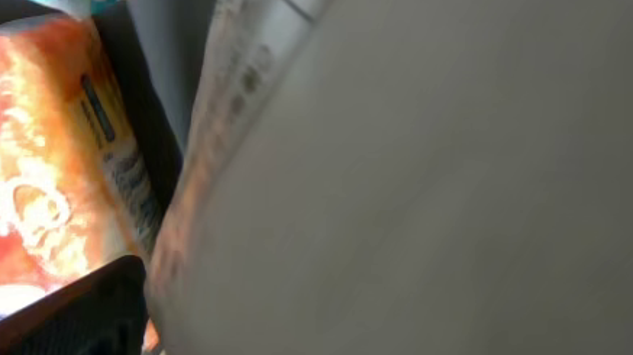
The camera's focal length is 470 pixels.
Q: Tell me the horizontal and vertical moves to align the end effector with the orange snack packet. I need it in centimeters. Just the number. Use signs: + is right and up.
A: [-6.4, +1.8]
